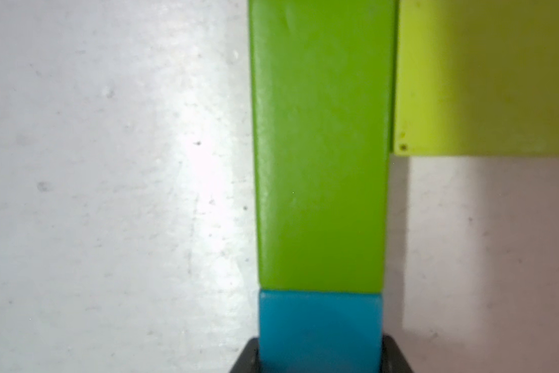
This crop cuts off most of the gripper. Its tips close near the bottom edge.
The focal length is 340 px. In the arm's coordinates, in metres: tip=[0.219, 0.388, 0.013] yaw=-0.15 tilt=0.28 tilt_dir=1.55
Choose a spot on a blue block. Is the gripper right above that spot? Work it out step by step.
Blue block: at (321, 317)
Where the gripper would land: (327, 355)
Error right in the picture: about -0.001 m
Error up in the picture: about 0.020 m
Picture right, in the arm's axes = (cos(yaw), sin(yaw)) = (cos(-0.15), sin(-0.15)) = (0.989, -0.149)
Picture up, in the arm's axes = (-sin(yaw), cos(yaw)) = (0.149, 0.989)
Move = error right * picture right + error up * picture up = -0.001 * (0.989, -0.149) + 0.020 * (0.149, 0.989) = (0.002, 0.020) m
Target = tip + move = (0.219, 0.388) + (0.002, 0.020) = (0.221, 0.408) m
Distance to move = sqrt(0.002^2 + 0.020^2) = 0.02010 m
Lined up (within 0.02 m)? 0.02010 >= 0.02, so no
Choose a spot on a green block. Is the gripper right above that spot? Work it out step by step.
Green block: at (323, 138)
Where the gripper would land: (327, 355)
Error right in the picture: about -0.001 m
Error up in the picture: about 0.059 m
Picture right, in the arm's axes = (cos(yaw), sin(yaw)) = (cos(-0.15), sin(-0.15)) = (0.989, -0.149)
Picture up, in the arm's axes = (-sin(yaw), cos(yaw)) = (0.149, 0.989)
Move = error right * picture right + error up * picture up = -0.001 * (0.989, -0.149) + 0.059 * (0.149, 0.989) = (0.008, 0.058) m
Target = tip + move = (0.219, 0.388) + (0.008, 0.058) = (0.227, 0.446) m
Distance to move = sqrt(0.008^2 + 0.058^2) = 0.059 m
Lined up (within 0.02 m)? 0.059 >= 0.02, so no
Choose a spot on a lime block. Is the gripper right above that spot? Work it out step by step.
Lime block: at (553, 70)
Where the gripper would land: (327, 355)
Error right in the picture: about 0.045 m
Error up in the picture: about 0.072 m
Picture right, in the arm's axes = (cos(yaw), sin(yaw)) = (cos(-0.15), sin(-0.15)) = (0.989, -0.149)
Picture up, in the arm's axes = (-sin(yaw), cos(yaw)) = (0.149, 0.989)
Move = error right * picture right + error up * picture up = 0.045 * (0.989, -0.149) + 0.072 * (0.149, 0.989) = (0.055, 0.065) m
Target = tip + move = (0.219, 0.388) + (0.055, 0.065) = (0.274, 0.453) m
Distance to move = sqrt(0.055^2 + 0.065^2) = 0.085 m
Lined up (within 0.02 m)? 0.085 >= 0.02, so no
